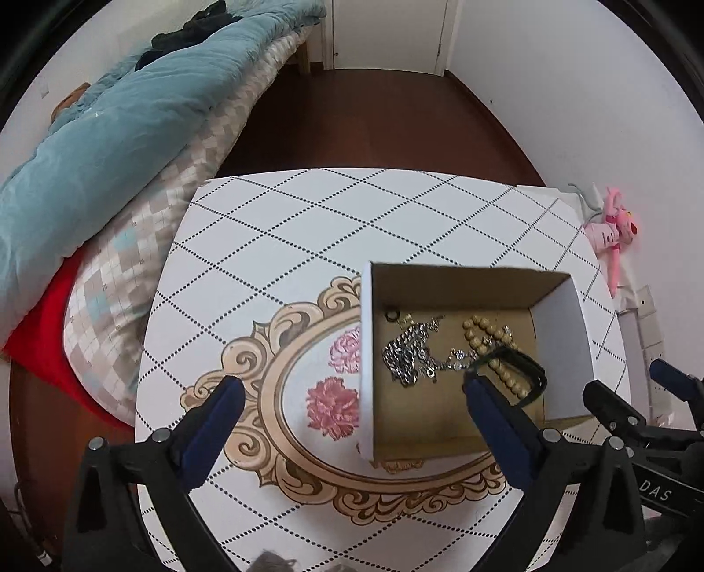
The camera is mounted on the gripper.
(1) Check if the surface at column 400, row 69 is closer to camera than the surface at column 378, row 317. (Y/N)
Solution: N.
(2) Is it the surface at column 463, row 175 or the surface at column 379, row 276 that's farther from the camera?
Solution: It's the surface at column 463, row 175.
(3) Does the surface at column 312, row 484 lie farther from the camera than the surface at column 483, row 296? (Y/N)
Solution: N.
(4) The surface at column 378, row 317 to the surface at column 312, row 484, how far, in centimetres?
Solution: roughly 14.7 cm
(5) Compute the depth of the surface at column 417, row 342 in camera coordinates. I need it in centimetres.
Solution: It's roughly 21.6 cm from the lens.
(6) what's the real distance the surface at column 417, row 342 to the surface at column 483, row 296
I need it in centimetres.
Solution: Somewhere around 6.7 cm.
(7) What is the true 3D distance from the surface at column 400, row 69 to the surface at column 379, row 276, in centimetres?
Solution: Straight line: 222.0 cm.
